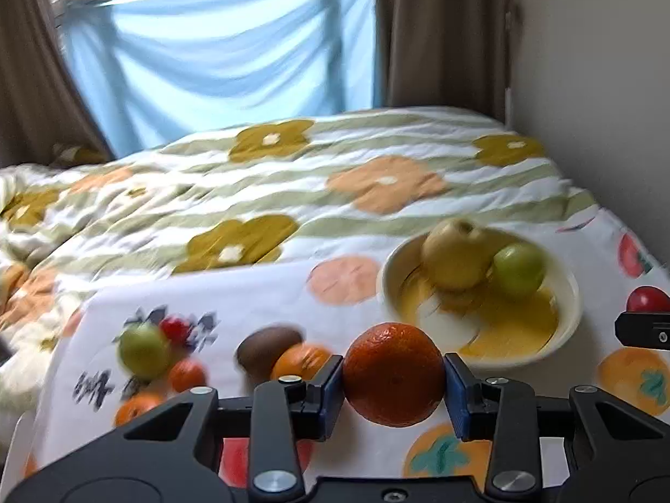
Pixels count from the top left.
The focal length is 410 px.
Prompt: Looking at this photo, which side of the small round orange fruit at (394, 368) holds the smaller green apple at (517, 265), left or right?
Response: Right.

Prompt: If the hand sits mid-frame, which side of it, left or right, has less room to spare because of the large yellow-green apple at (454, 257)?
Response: Right.

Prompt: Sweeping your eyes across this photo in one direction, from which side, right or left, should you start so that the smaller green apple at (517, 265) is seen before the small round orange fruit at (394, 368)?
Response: Right.

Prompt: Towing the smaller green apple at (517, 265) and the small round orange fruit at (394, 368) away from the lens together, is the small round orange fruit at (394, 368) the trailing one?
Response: Yes.

